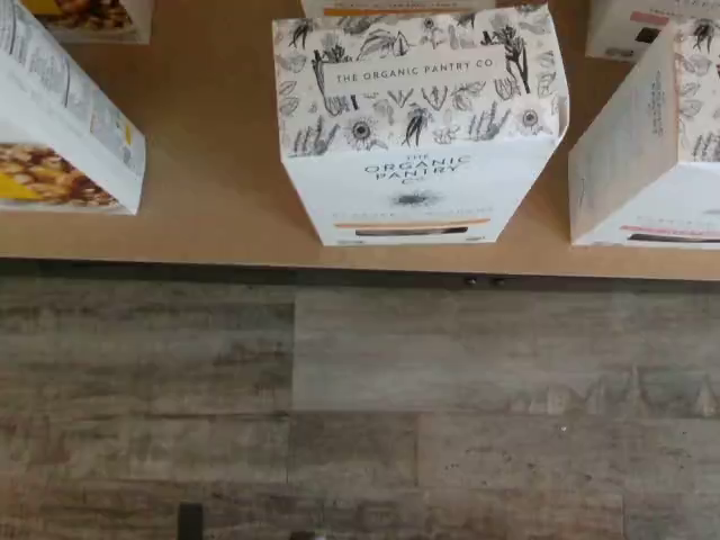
How far away from the viewer does the matching box at (654, 147) sit in cm? Return JSON.
Answer: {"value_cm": 31}
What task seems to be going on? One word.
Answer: Stocking
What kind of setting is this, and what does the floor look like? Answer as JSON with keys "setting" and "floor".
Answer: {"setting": "store shelf", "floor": "grey-brown wood planks"}
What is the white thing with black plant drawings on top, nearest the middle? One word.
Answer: Box
